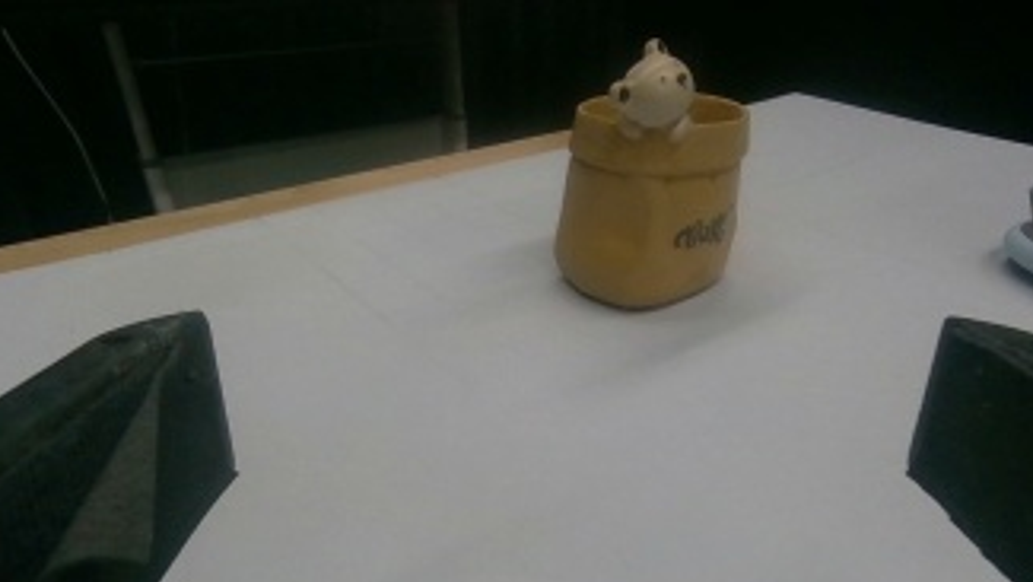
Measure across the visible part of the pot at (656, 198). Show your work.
Real size ≈ 7.6 cm
Edges: (566, 188), (736, 212)
Size in pixels = √((736 - 566)² + (212 - 188)²) = 172 px
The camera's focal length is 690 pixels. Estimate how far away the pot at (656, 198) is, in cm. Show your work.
Depth = focal length × real size / size in pixels = 690 × 7.6 / 172 = 30.5 cm
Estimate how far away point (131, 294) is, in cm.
32.2
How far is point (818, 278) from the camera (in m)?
0.34
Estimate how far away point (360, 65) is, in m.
1.69
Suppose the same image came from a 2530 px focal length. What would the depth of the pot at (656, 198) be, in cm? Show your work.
Depth = focal length × real size / size in pixels = 2530 × 7.6 / 172 = 111.8 cm
